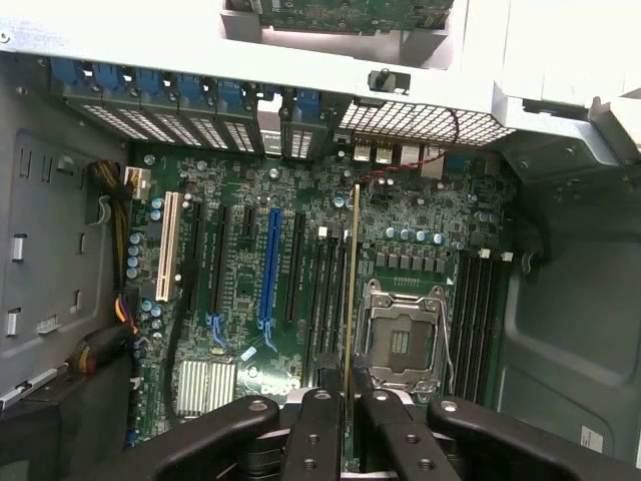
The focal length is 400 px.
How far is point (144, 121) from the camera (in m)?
0.247
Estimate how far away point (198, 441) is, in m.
0.084
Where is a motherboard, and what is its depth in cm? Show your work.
Position in the image: (258, 230)
Opposite edges: (137, 294), (456, 294)
Apparent size = 456 − 137 = 319 px
Actual size ≈ 26.6 cm
Depth = focal length × actual size / apparent size = 400 × 26.6 / 319 = 33.4 cm
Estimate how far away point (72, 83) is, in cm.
20.3
